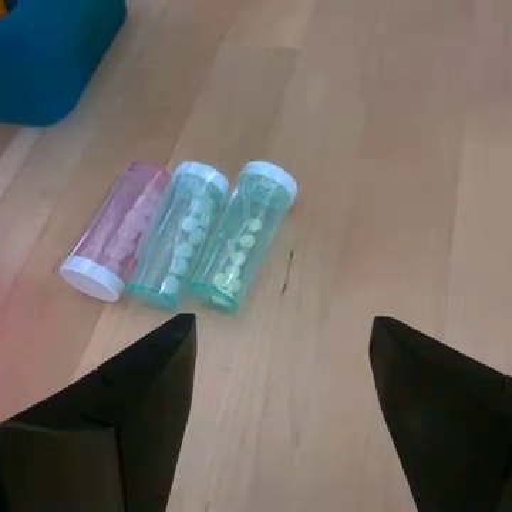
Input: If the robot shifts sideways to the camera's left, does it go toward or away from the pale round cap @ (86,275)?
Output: toward
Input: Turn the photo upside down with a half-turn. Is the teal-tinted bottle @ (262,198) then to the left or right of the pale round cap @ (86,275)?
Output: left
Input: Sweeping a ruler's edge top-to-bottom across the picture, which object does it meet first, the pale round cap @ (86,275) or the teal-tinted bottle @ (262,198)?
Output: the teal-tinted bottle
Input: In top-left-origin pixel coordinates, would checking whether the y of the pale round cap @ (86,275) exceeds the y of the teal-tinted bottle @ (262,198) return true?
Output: yes
